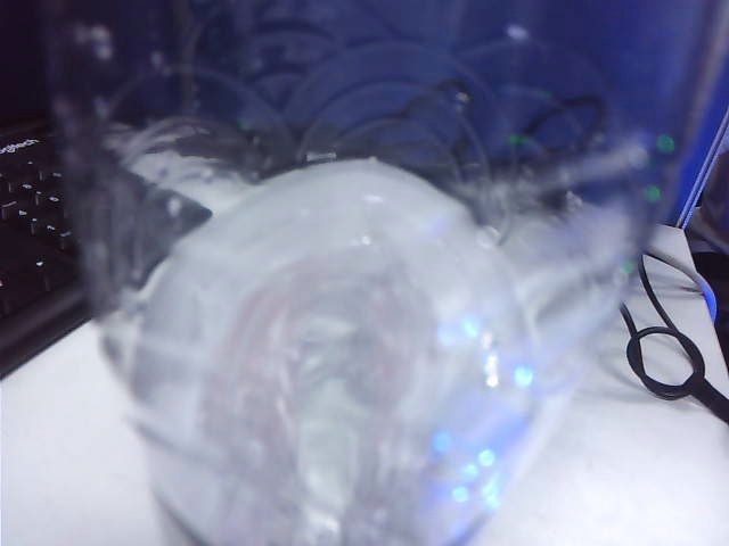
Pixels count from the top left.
At what distance from the camera does the spot at (x=698, y=347) appear?

10.3 in

Estimate the camera's range to the spot at (x=630, y=308).

11.0 in

Distance of the spot at (x=162, y=524) from the lens?

6.1 in

From where the camera stands, is the spot at (x=59, y=242) or the spot at (x=55, y=482) closer?

the spot at (x=55, y=482)

Need depth of the spot at (x=47, y=346) from the camera.

8.2 in

